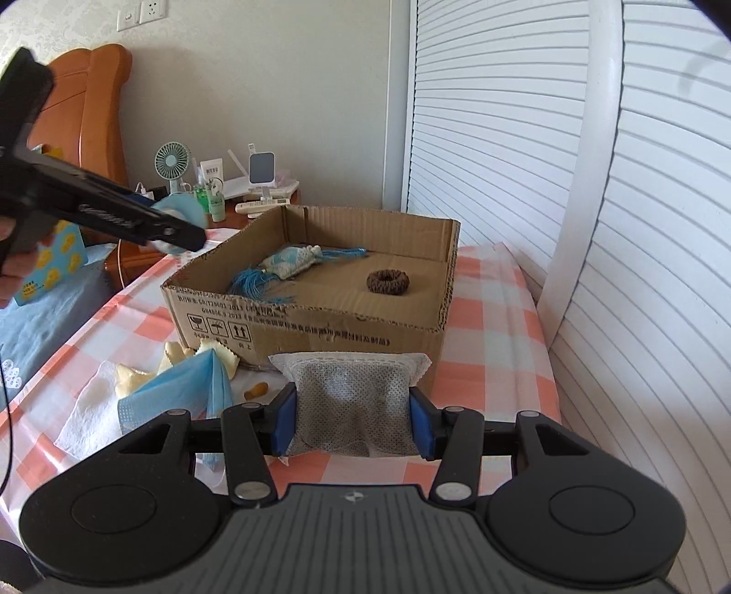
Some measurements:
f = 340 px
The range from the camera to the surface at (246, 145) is 36.4 inches.
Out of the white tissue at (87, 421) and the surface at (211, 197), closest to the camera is the white tissue at (87, 421).
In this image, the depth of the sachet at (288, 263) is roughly 15.8 inches.
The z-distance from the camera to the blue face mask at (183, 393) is 8.8 inches.
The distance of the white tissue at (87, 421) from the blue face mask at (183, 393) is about 5.5 inches.
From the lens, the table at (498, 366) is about 11.9 inches away.
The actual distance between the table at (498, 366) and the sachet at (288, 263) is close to 10.3 inches.
